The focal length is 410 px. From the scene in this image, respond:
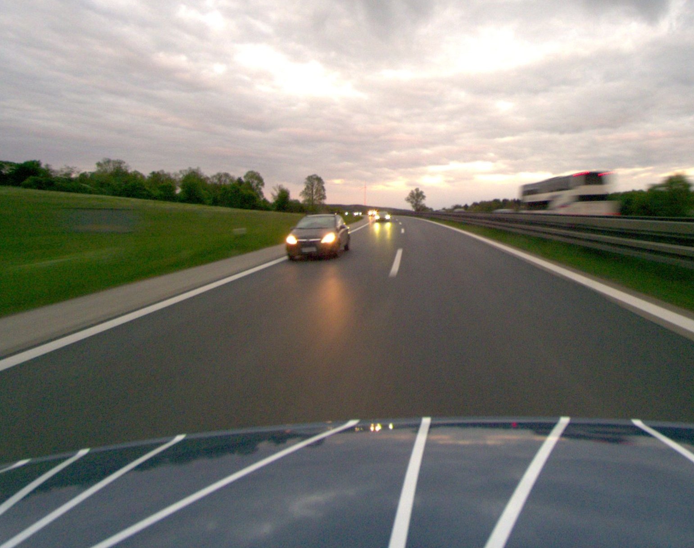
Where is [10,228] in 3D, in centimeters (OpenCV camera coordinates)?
(-1890, -294, 2790)

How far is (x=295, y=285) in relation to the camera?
997 cm

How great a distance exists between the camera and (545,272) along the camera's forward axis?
30.3ft

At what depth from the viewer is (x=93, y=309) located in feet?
29.0

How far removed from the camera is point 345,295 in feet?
27.6

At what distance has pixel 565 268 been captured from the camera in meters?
9.58

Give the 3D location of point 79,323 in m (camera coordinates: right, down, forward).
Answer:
(-4.17, 0.71, 7.80)

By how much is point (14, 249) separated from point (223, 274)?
42.6 feet

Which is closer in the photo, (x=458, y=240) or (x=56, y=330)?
(x=56, y=330)

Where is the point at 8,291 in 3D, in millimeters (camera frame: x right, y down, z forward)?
(-6324, 223, 9496)

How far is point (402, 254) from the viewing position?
573 inches

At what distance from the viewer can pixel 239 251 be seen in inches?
694

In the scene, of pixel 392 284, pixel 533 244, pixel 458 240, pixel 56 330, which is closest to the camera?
pixel 56 330

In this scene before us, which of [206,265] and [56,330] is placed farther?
[206,265]

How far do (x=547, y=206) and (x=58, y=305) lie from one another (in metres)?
32.3

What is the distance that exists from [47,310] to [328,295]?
5080 millimetres

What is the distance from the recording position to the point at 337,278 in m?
10.5

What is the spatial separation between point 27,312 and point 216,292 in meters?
2.98

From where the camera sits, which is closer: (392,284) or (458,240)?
(392,284)

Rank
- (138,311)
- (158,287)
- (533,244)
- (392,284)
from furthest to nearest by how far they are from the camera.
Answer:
(533,244), (158,287), (392,284), (138,311)

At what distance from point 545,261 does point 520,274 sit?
223 cm

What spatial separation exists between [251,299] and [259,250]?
33.5ft

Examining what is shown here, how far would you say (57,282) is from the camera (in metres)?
10.2
